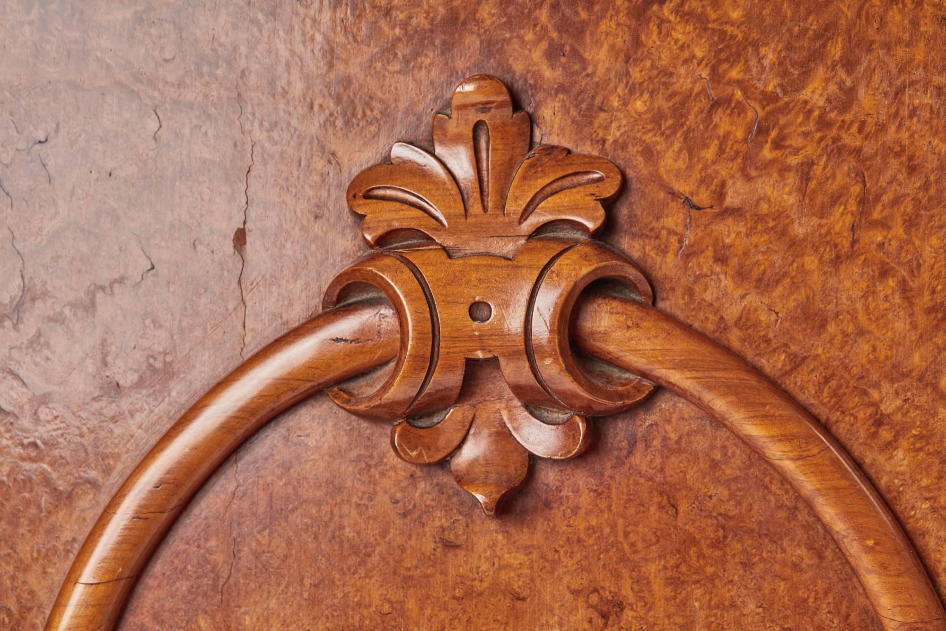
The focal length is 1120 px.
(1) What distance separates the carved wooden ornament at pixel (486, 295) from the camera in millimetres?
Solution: 355 millimetres
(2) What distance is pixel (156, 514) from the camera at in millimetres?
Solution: 375 millimetres
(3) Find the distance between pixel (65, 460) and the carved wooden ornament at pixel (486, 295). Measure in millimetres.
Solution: 158 millimetres
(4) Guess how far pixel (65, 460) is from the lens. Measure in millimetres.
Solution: 387 millimetres
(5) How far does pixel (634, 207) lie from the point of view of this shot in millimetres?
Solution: 365 millimetres
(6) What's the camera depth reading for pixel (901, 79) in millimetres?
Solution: 356 millimetres
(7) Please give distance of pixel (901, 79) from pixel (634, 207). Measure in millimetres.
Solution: 93 millimetres
